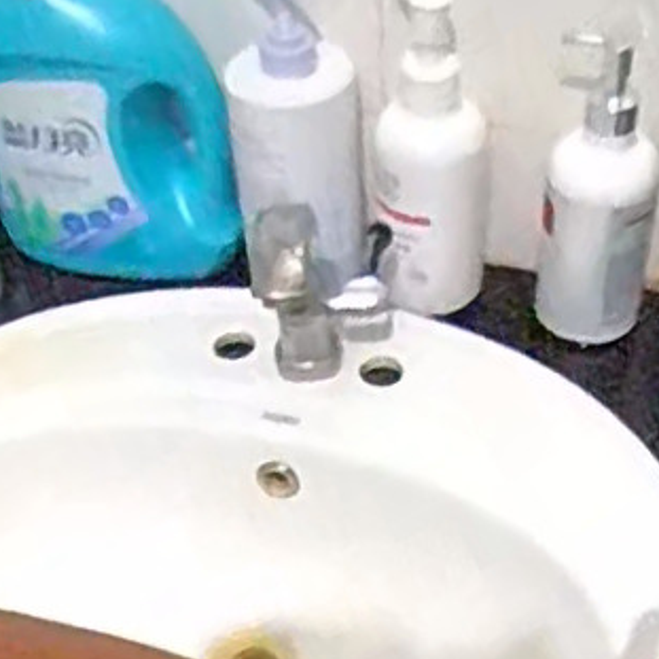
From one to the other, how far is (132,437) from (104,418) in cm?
2.1

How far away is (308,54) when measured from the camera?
74.1cm

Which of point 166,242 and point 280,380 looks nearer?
point 280,380

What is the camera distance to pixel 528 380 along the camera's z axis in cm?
74.7

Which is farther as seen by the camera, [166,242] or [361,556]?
[166,242]

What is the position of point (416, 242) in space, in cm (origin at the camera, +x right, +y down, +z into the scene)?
(5.6, -5.5, 78.5)

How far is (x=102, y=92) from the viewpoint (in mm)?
767

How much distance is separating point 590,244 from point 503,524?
7.05 inches

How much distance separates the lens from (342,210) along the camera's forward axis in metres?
0.78

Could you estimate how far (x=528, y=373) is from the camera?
0.75 meters

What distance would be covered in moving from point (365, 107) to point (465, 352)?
0.17 metres

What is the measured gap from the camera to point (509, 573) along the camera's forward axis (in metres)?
0.73

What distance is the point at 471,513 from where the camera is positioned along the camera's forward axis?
0.74 meters

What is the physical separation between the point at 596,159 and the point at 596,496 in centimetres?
19.8

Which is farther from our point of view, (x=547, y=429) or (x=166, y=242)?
(x=166, y=242)

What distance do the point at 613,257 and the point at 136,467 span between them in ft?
1.07

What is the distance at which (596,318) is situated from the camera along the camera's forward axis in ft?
2.55

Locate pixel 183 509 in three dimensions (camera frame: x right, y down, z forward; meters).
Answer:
(-0.094, 0.116, 0.768)

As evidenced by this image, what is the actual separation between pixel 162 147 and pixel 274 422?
7.57 inches

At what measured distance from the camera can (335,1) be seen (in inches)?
30.94

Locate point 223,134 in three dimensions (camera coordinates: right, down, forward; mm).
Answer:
(-67, -123, 776)
